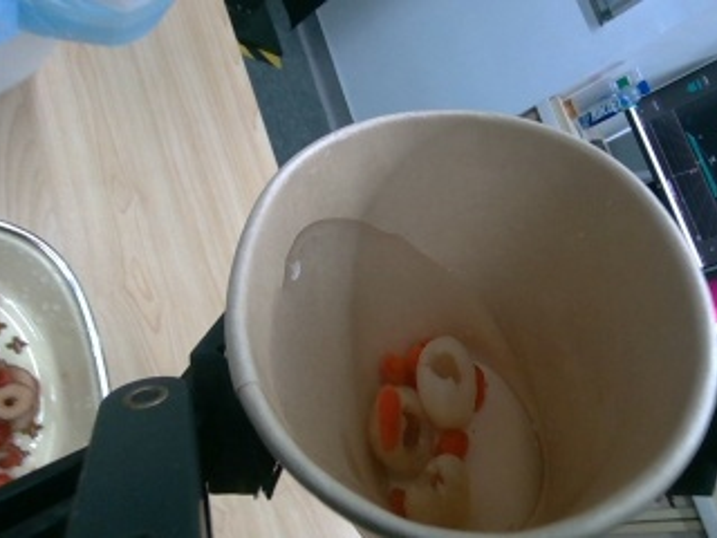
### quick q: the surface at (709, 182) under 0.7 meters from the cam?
Nope

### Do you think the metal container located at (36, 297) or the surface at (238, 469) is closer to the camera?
The surface at (238, 469)

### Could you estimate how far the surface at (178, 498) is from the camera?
0.052 meters

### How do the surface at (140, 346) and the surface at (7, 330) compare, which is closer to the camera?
The surface at (7, 330)

